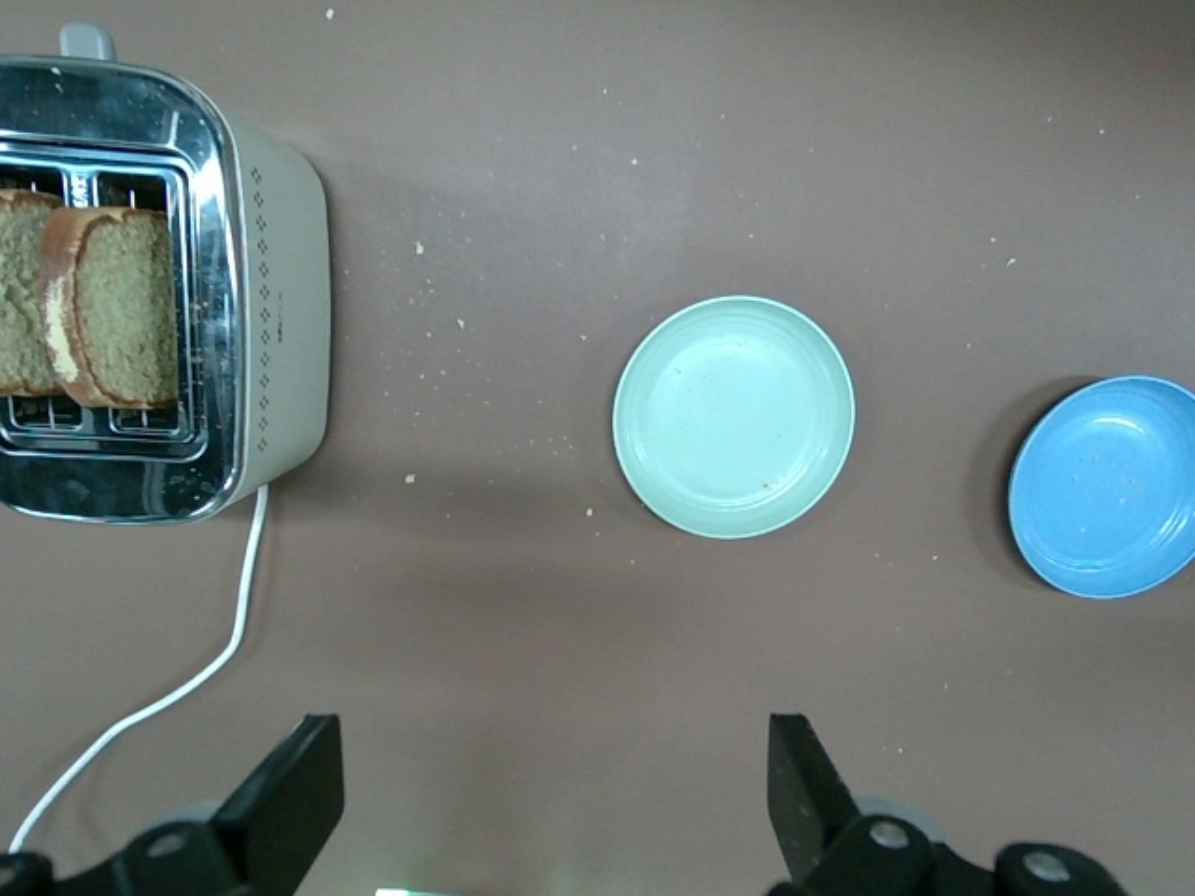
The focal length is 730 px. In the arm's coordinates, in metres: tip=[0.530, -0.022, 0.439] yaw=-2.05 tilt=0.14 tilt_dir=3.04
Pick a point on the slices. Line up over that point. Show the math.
Slices: pixel (86, 308)
Spot straight below the gripper: (563, 417)
Offset right in the image ~ -0.230 m
Offset up in the image ~ 0.096 m
Image right, in the arm's axes = (cos(yaw), sin(yaw)) = (cos(-2.05), sin(-2.05)) = (-0.461, -0.887)
Image up, in the arm's axes = (-sin(yaw), cos(yaw)) = (0.887, -0.461)
Move = offset right * image right + offset up * image up = -0.230 * (-0.461, -0.887) + 0.096 * (0.887, -0.461) = (0.191, 0.160) m
Target = tip + move = (0.530, -0.022) + (0.191, 0.160) = (0.721, 0.138) m
Length of the move = sqrt(0.191**2 + 0.160**2) = 0.249 m
Lined up before the move (within 0.02 m)? 0.249 >= 0.02, so no
